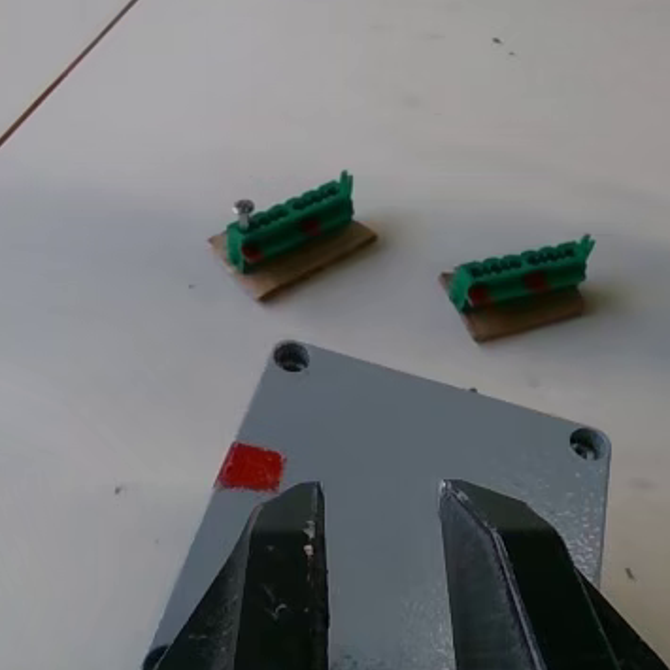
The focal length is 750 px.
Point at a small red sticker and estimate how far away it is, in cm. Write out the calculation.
Position in the image: (253, 467)
Opposite edges: (223, 463), (279, 477)
Apparent size = sqrt((279 - 223)**2 + (477 - 463)**2) = 58 px
Physical size ~ 1.1 cm
Depth = focal length * physical size / apparent size = 750 * 1.1 / 58 = 14.2 cm
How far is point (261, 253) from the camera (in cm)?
23.4
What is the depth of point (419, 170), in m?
0.28
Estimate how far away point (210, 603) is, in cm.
7.4
